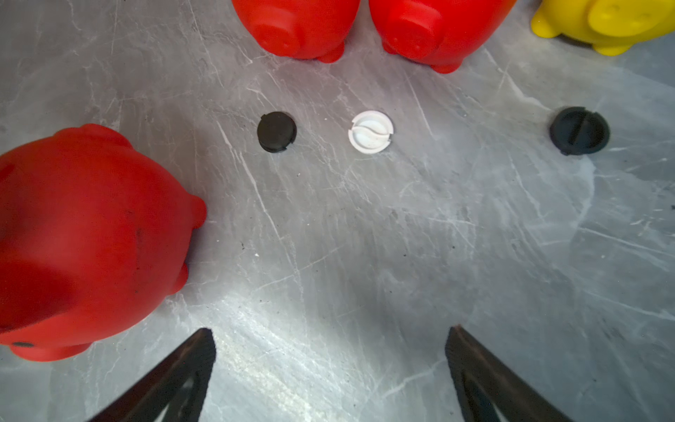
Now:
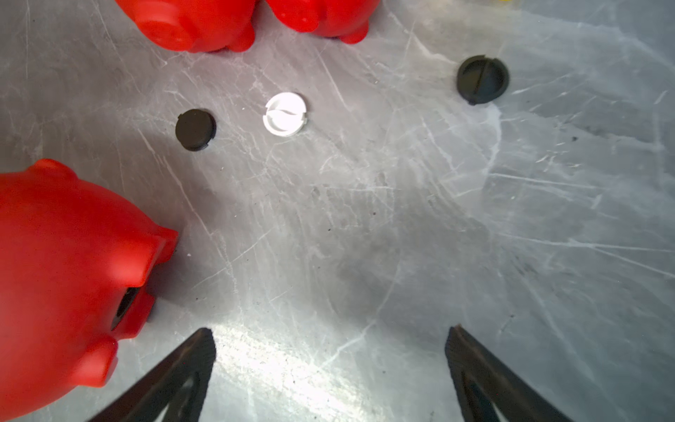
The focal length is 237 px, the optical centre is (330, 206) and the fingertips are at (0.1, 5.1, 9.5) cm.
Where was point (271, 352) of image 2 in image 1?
[333, 370]
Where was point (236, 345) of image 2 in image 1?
[297, 355]
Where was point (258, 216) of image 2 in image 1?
[332, 229]
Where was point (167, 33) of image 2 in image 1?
[278, 38]
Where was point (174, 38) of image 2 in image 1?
[282, 44]
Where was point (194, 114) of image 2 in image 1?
[278, 116]
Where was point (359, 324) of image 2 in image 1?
[428, 358]
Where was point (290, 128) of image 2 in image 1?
[374, 147]
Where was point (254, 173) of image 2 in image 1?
[331, 185]
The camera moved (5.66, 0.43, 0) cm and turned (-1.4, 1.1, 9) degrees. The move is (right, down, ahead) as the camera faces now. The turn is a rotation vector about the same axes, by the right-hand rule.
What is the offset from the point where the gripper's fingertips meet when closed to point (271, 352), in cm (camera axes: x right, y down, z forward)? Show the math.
Match in image 1: (333, 370)
Lens distortion: small
Corrected for the turn = (333, 370) rotated by (1.4, -1.1, -9) degrees = (353, 359)
Shift in x = 353 - 271 = 82 px
Pixels from centre = 353 - 330 = 23 px
Depth = (focal length * move right - pixels from centre * move ahead) / shift = (237 * 5.66 - 23 * 0) / 82 = (1341.42 - 0) / 82 = 1341.42 / 82 = 16.4 cm
Right of the camera: about -4.0 cm
Down from the camera: about 9.5 cm
From the fingertips = (right, down, depth) - fingertips = (-4.0, 9.5, 16.4) - (0.1, 5.1, 9.5) = (-4.1, 4.4, 6.9) cm
Between the fingers? no
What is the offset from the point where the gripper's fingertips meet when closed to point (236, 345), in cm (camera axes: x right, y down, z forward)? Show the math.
Match in image 1: (297, 355)
Lens distortion: small
Corrected for the turn = (297, 355) rotated by (1.4, -1.1, -9) degrees = (316, 351)
Shift in x = 316 - 236 = 80 px
Pixels from centre = 316 - 330 = -14 px
Depth = (focal length * move right - pixels from centre * move ahead) / shift = (237 * 5.66 - (-14) * 0) / 80 = (1341.42 - 0) / 80 = 1341.42 / 80 = 16.8 cm
Right of the camera: about -6.7 cm
Down from the camera: about 9.2 cm
From the fingertips = (right, down, depth) - fingertips = (-6.7, 9.2, 16.8) - (0.1, 5.1, 9.5) = (-6.8, 4.1, 7.3) cm
Between the fingers? no
